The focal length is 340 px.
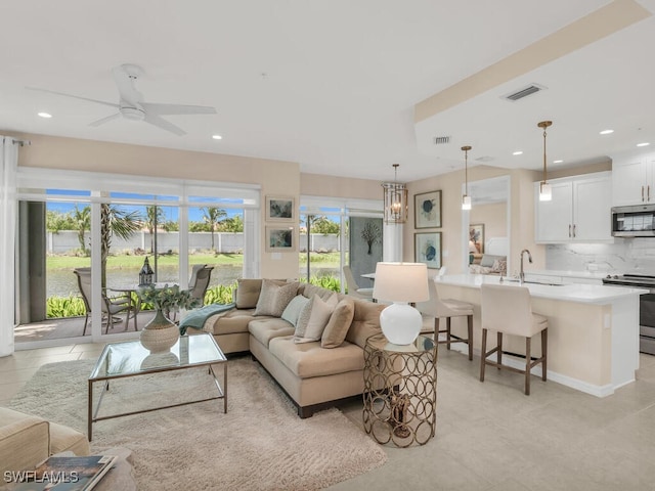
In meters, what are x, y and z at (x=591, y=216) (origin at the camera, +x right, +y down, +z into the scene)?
(3.90, -0.43, 5.03)

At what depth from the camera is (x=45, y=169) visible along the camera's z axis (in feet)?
14.8

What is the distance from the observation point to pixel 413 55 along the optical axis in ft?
8.51

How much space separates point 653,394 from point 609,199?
2838 mm

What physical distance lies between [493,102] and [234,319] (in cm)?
347

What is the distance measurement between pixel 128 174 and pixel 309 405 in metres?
4.21

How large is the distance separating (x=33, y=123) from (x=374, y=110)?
13.3ft

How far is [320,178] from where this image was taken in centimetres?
707

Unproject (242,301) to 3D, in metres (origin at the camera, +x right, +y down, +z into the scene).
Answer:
(-1.15, 0.75, 4.56)

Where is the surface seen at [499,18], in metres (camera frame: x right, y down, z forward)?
(1.09, -1.44, 2.16)

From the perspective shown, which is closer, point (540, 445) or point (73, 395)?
point (540, 445)

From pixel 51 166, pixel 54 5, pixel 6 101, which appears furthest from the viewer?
pixel 51 166

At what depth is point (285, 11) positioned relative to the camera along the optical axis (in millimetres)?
2121

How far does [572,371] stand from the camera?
3230 millimetres

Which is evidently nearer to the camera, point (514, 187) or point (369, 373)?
point (369, 373)

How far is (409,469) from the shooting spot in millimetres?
2057

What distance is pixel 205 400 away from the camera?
2719mm

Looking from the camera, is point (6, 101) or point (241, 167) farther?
point (241, 167)

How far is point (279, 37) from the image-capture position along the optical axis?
2393mm

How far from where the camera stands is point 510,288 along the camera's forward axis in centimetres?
317

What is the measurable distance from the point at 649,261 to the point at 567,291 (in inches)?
95.9

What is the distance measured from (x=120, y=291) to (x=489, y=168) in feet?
20.4

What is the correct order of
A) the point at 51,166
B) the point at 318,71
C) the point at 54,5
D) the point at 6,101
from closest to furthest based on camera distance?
the point at 54,5 < the point at 318,71 < the point at 6,101 < the point at 51,166
